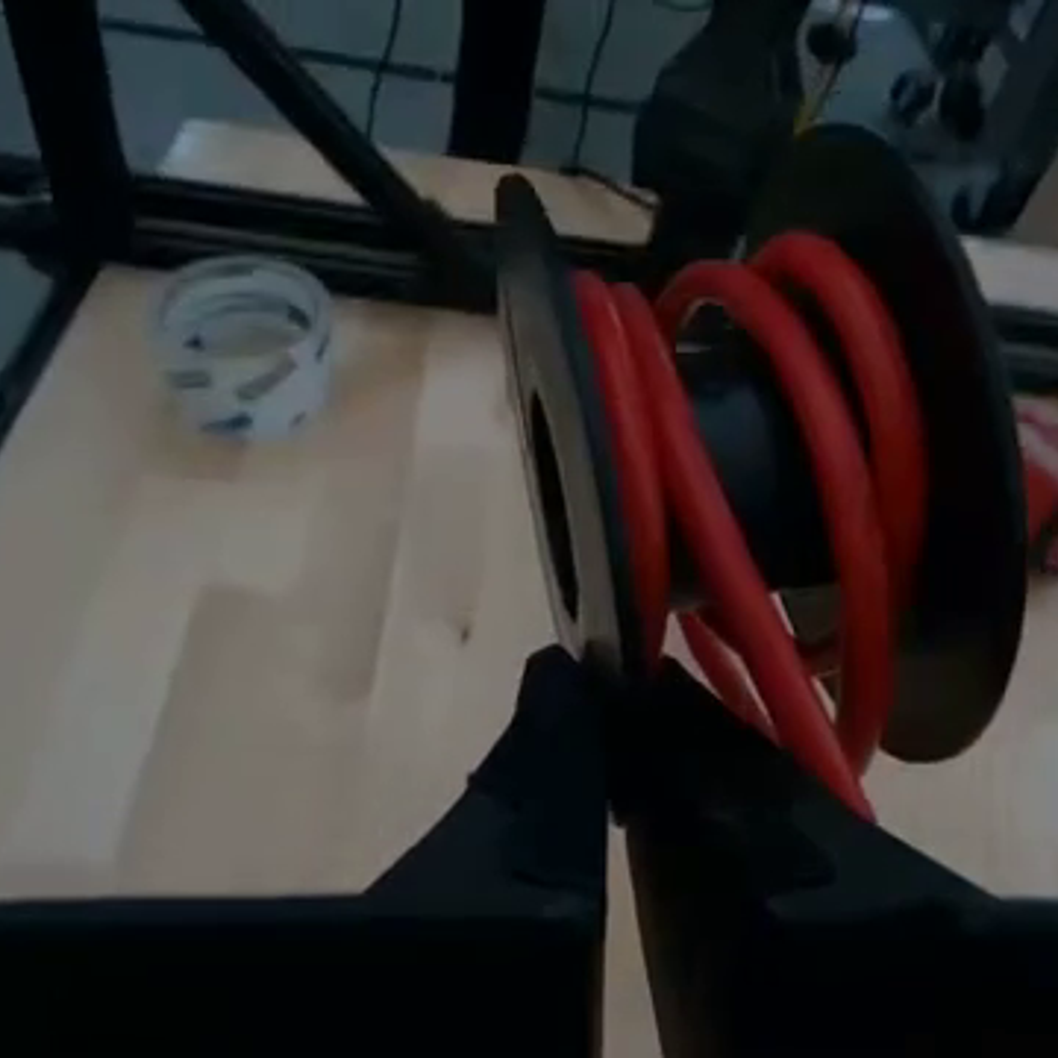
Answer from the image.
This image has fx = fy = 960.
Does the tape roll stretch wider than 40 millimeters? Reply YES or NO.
YES
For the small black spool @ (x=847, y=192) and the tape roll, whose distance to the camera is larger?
The tape roll
